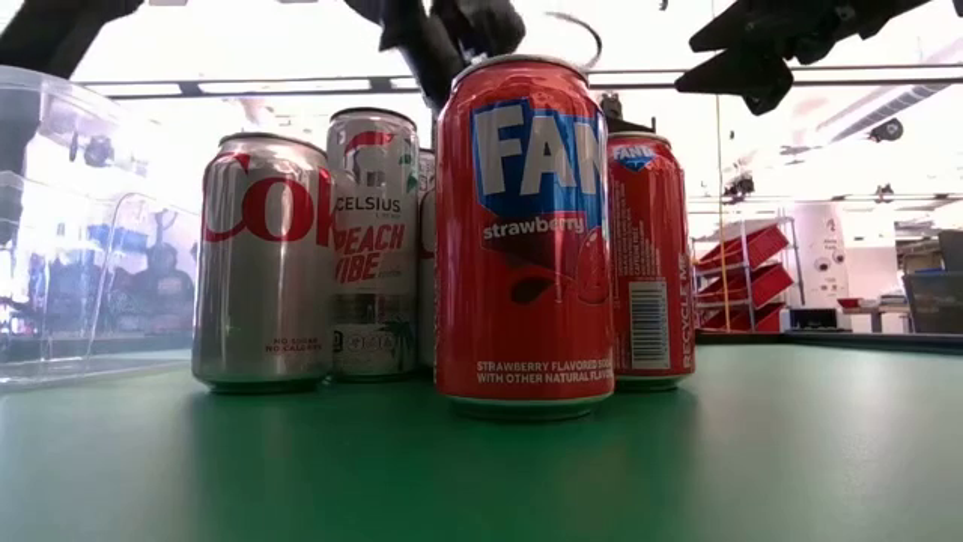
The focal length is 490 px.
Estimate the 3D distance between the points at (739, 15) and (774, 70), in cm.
11.3
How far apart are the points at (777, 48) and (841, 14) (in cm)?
6.0
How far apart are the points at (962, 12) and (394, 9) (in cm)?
47.2
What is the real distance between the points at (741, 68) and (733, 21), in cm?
7.1
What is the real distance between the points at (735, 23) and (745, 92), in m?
0.084
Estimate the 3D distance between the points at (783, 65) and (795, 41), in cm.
4.6
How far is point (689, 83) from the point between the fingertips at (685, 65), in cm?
2.6
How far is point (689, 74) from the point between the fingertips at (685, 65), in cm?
2.7
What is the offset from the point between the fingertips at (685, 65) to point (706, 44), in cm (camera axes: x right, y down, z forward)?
0.2, -0.2, -3.2
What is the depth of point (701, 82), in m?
0.398
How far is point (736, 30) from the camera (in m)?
0.337
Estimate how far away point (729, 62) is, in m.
0.401
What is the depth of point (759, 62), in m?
0.399
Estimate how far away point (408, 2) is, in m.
0.489
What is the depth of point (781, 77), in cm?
41.6
